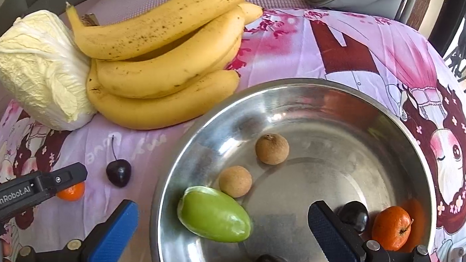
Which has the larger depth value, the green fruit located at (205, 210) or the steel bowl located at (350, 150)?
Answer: The steel bowl, I'd say.
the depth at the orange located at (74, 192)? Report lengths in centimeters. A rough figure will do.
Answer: Its depth is about 15 centimeters.
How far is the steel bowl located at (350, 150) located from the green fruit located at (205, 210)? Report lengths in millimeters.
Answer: About 137 millimeters, straight-line.
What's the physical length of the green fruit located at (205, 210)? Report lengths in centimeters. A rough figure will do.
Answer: It's 6 centimeters long.
